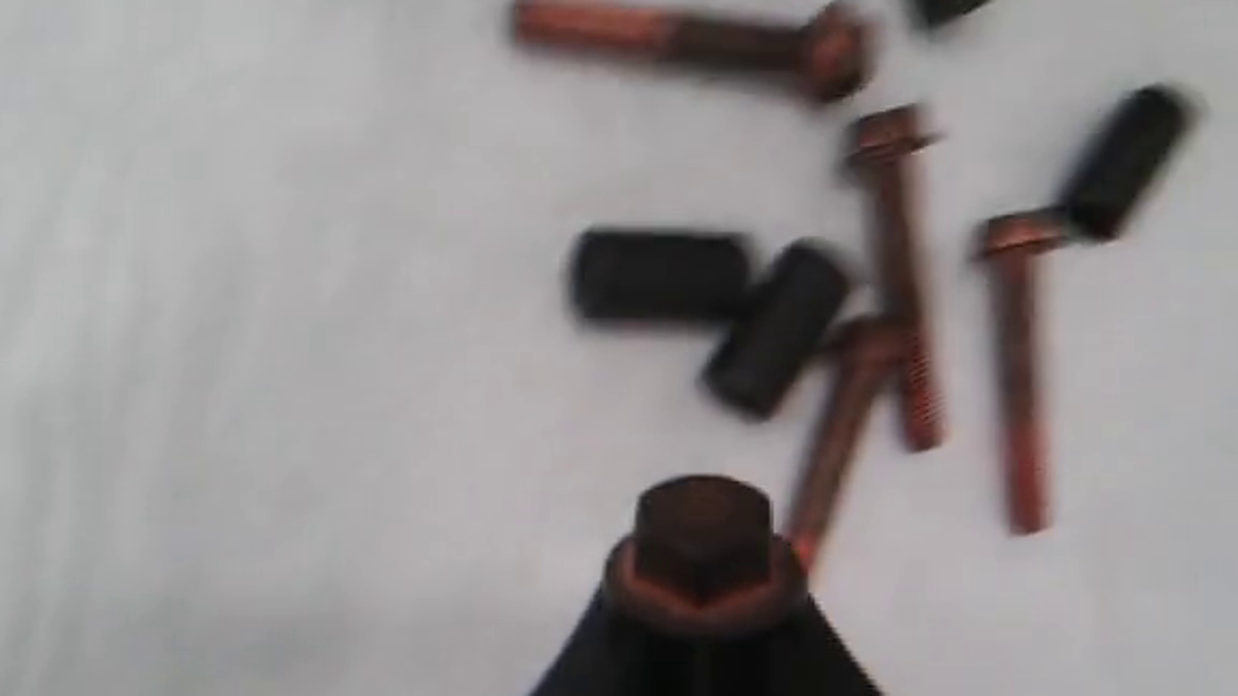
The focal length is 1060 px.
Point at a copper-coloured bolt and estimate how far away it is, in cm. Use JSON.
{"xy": [824, 54], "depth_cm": 18.5}
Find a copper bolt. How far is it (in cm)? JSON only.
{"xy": [1019, 237], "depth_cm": 21.3}
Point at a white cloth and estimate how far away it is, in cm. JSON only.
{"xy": [327, 465], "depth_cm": 18.0}
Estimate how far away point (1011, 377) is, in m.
0.22
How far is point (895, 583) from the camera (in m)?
0.22
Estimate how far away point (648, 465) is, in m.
0.20
